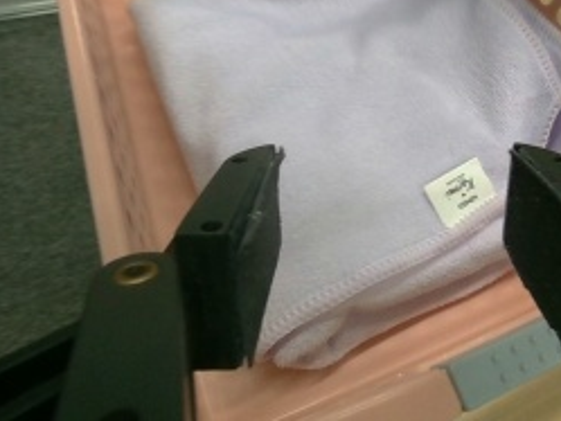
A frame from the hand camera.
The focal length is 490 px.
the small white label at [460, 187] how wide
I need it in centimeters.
2.0
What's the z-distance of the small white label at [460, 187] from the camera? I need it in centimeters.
20.7
